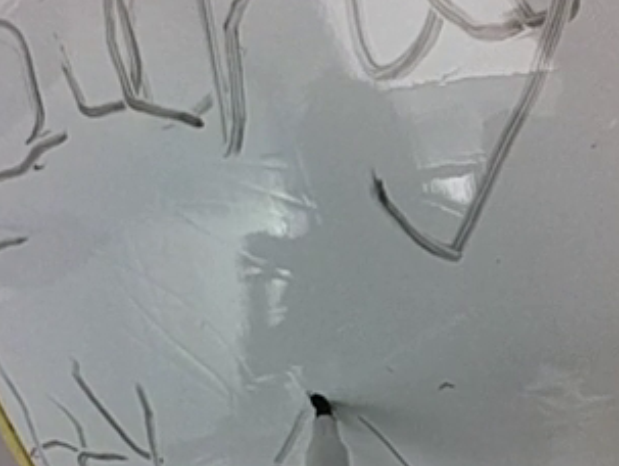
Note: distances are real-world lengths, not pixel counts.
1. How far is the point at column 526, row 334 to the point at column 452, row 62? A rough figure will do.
approx. 2 inches
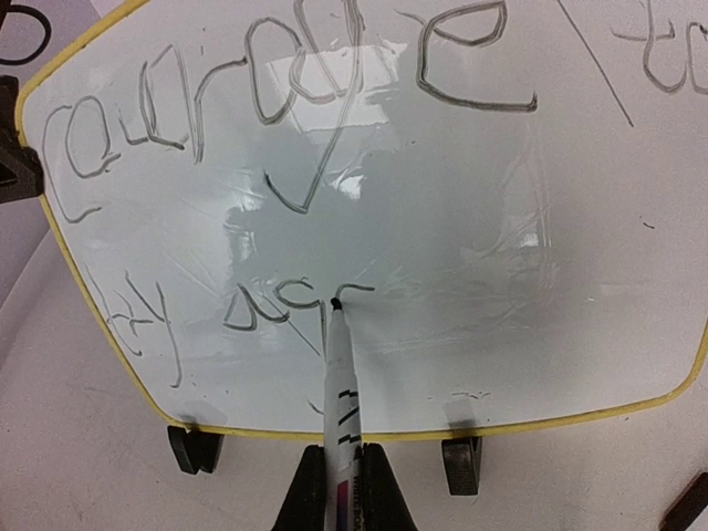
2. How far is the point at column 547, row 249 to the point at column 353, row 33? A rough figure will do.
approx. 4 inches
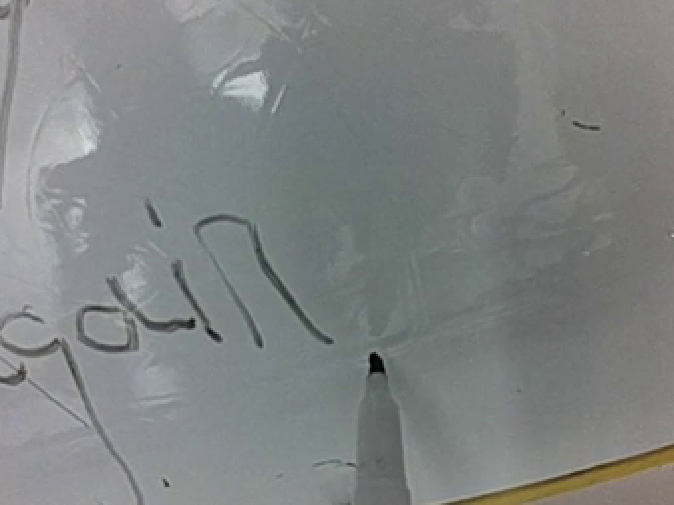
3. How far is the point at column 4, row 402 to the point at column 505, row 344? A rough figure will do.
approx. 5 inches
